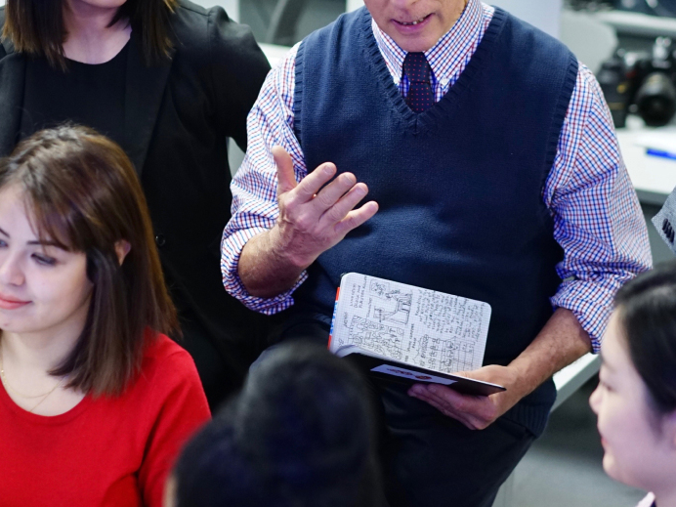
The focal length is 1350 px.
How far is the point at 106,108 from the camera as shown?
2.06 m

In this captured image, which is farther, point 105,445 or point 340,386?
point 105,445

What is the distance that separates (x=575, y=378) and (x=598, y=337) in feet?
2.40

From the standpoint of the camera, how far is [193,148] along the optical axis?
2.07 meters

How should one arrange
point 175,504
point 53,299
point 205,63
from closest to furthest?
point 175,504
point 53,299
point 205,63

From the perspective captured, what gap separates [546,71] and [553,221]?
20 centimetres

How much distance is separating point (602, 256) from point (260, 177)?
18.9 inches

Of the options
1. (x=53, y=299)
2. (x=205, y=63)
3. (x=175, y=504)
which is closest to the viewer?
(x=175, y=504)

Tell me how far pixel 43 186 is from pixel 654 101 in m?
2.45

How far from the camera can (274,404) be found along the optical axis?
930mm

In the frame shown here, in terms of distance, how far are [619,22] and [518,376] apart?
3.45m

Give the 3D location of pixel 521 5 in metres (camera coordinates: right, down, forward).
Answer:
(0.41, -0.56, 3.01)

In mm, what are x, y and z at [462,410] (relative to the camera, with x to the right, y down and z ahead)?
(162, 205, 1771)

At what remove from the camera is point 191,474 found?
0.93 meters

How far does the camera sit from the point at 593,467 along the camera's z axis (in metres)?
3.48

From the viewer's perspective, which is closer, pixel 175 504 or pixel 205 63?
pixel 175 504

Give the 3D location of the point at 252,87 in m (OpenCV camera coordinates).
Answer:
(-0.13, -0.26, 2.09)

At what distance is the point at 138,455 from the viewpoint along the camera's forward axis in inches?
64.8

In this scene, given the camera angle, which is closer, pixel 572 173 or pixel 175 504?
pixel 175 504

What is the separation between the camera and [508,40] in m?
1.81

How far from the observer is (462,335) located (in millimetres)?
1786

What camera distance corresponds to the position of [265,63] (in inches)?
83.2

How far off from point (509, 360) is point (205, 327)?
0.50 meters
